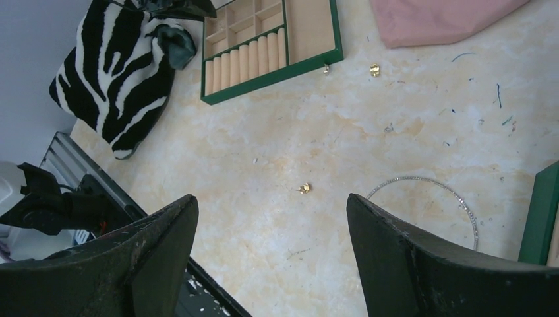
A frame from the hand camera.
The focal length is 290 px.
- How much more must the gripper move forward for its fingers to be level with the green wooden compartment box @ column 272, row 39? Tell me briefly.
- 29.7 cm or so.
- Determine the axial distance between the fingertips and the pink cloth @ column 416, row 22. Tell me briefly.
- Approximately 22.7 cm.
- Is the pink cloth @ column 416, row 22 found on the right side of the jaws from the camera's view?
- yep
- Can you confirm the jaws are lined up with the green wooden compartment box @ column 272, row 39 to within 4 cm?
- nope
